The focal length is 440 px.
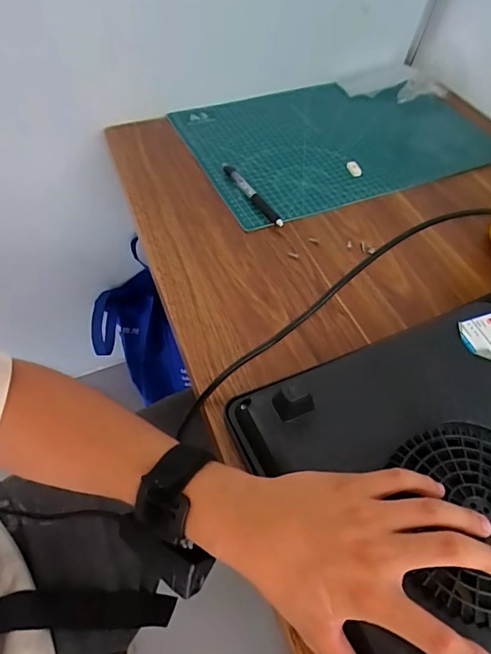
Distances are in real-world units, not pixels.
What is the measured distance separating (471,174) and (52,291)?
32.33 inches

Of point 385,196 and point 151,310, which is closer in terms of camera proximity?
point 385,196

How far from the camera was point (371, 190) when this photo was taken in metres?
0.593

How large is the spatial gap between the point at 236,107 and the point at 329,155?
221 mm

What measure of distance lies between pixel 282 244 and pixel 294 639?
38.2 cm

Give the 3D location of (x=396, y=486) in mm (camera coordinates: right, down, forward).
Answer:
(98, 104, 286)

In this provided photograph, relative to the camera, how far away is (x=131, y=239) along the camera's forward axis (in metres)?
0.867

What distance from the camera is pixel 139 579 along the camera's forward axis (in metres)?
0.491

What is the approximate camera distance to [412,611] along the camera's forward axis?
25.0 cm

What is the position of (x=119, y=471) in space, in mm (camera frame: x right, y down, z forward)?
(-84, 96, 293)

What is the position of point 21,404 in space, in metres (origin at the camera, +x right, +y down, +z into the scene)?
(-0.161, 0.056, 0.317)

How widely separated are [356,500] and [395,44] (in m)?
0.853

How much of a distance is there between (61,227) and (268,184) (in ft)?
1.495

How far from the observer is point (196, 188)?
599 mm

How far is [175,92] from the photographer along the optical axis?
0.599 meters

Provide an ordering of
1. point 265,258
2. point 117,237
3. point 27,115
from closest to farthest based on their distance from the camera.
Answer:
point 265,258, point 27,115, point 117,237

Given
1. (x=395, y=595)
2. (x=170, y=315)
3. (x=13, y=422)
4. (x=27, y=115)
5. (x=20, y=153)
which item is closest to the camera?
(x=395, y=595)

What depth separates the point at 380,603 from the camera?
0.253 m

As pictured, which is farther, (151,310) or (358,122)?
(151,310)

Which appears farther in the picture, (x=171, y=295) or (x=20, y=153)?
(x=20, y=153)

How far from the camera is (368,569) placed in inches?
10.14

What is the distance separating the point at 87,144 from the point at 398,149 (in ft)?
1.542

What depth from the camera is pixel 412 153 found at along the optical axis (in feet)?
2.208
